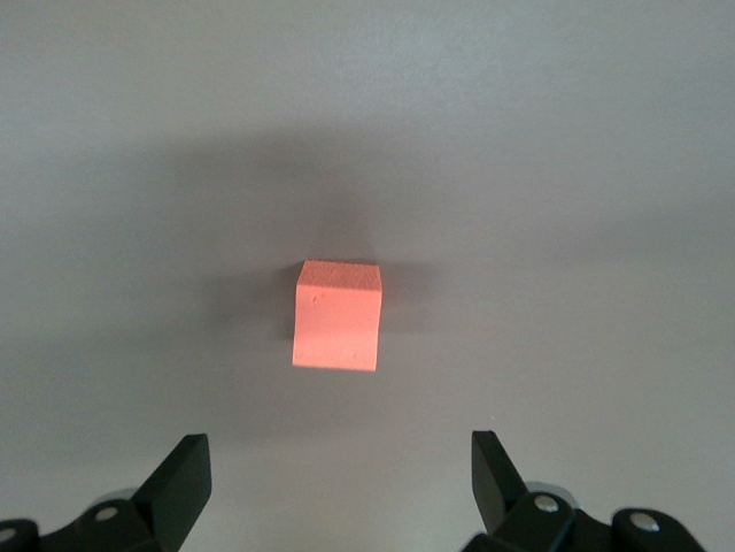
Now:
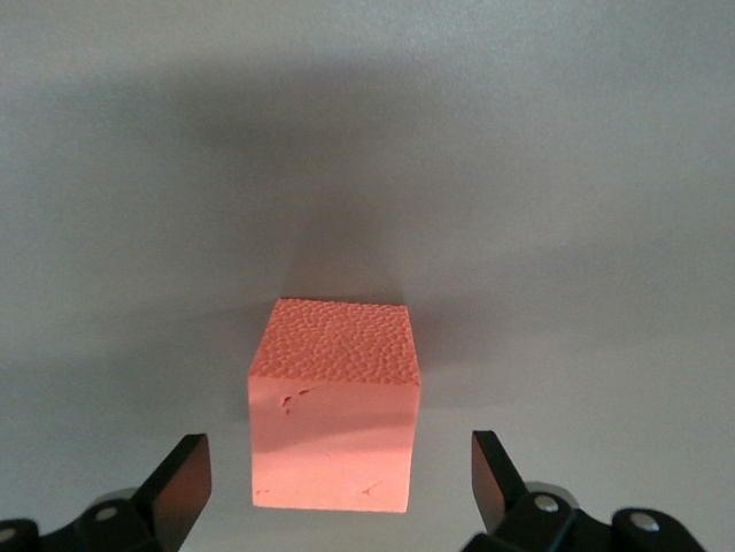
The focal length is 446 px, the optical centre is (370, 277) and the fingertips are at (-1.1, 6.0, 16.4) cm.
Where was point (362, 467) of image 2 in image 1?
[352, 340]
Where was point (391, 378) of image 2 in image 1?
[368, 290]
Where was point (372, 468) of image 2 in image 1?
[357, 341]
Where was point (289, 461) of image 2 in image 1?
[314, 336]
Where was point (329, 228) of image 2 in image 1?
[336, 221]
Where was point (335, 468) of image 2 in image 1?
[339, 341]
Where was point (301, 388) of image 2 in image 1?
[322, 292]
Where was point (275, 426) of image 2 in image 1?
[308, 314]
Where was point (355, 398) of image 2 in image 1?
[349, 298]
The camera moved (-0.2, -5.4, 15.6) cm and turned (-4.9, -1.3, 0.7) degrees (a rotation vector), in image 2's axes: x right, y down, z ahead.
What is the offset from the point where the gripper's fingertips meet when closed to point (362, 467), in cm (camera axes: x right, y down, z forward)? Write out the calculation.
Match in image 1: (352, 340)
Lens distortion: small
Without the rotation = (352, 340) rotated by (4.9, 1.3, -0.7) degrees = (363, 302)
Shift in y = 302 - 467 = -165 px
Pixels from centre = 302 - 277 = 25 px
Depth = (focal length * move down - pixels from centre * move ahead) / shift = (446 * (-5.4) - 25 * 15.6) / (-165) = (-2408.4 - 390) / (-165) = -2798.4 / (-165) = 17.0 cm
Right of the camera = (x - centre x) * depth / focal length = (362 - 370) * 17.0 / 446 = -0.3 cm
Down from the camera = (y - centre y) * depth / focal length = (467 - 277) * 17.0 / 446 = 7.2 cm
Offset = (right, down, depth) - fingertips = (-0.3, 7.2, 17.0) - (-1.1, 6.0, 16.4) = (0.8, 1.2, 0.6) cm
Between the fingers? maybe
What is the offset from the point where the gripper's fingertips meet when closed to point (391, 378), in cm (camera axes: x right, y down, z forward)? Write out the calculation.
Match in image 1: (368, 290)
Lens distortion: small
Without the rotation = (368, 290) rotated by (4.9, 1.3, -0.7) degrees = (378, 252)
Shift in y = 252 - 378 = -126 px
Pixels from centre = 252 - 277 = -25 px
Depth = (focal length * move down - pixels from centre * move ahead) / shift = (446 * (-5.4) - (-25) * 15.6) / (-126) = (-2408.4 - (-390)) / (-126) = -2018.4 / (-126) = 16.0 cm
Right of the camera = (x - centre x) * depth / focal length = (391 - 370) * 16.0 / 446 = 0.8 cm
Down from the camera = (y - centre y) * depth / focal length = (378 - 277) * 16.0 / 446 = 3.6 cm
Offset = (right, down, depth) - fingertips = (0.8, 3.6, 16.0) - (-1.1, 6.0, 16.4) = (1.9, -2.4, -0.4) cm
Between the fingers? no
